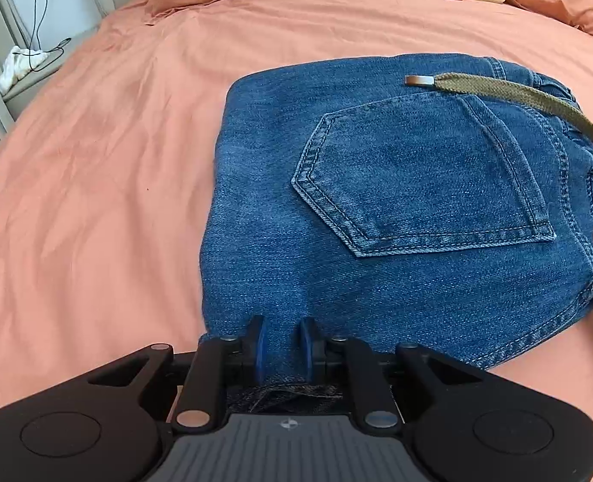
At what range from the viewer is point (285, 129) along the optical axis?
0.228 m

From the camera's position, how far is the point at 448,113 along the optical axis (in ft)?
0.655

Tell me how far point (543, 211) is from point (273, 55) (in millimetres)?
345

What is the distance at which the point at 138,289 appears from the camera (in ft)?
0.667

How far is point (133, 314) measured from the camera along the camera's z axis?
194 millimetres

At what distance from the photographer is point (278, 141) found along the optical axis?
22.4 centimetres

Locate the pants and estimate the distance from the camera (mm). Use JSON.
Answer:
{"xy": [373, 229], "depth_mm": 170}

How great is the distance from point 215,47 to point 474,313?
45.8cm

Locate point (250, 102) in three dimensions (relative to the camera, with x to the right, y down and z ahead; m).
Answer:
(-0.039, -0.120, 0.259)

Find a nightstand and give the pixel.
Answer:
(30, 79)

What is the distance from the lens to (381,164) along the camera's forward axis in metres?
0.193

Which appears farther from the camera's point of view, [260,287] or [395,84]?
[395,84]

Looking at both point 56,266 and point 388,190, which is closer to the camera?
point 388,190

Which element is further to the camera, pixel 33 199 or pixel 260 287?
pixel 33 199

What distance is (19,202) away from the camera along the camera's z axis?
0.940ft

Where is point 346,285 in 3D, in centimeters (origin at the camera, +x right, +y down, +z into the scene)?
(2.5, 2.2, 15.8)

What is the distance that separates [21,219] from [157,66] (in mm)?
287

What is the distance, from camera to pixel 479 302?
0.467ft

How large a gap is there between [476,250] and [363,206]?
0.068 meters
